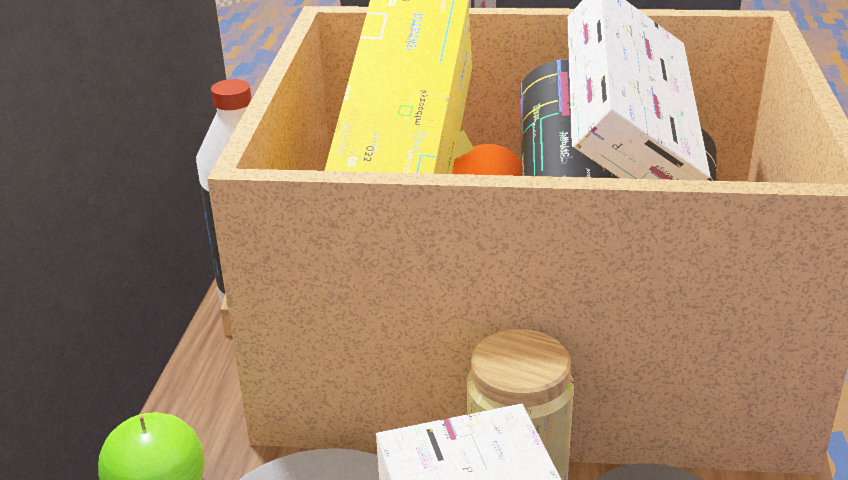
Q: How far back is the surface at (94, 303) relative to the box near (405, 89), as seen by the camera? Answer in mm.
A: 419 millimeters
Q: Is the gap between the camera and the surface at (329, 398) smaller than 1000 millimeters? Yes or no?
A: yes
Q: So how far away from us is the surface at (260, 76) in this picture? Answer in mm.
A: 3662 millimeters
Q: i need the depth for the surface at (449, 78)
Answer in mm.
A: 711 millimeters
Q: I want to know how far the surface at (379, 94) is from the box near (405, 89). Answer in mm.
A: 18 millimeters
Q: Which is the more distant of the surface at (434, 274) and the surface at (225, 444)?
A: the surface at (225, 444)
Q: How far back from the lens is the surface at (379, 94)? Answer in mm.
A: 708 millimeters
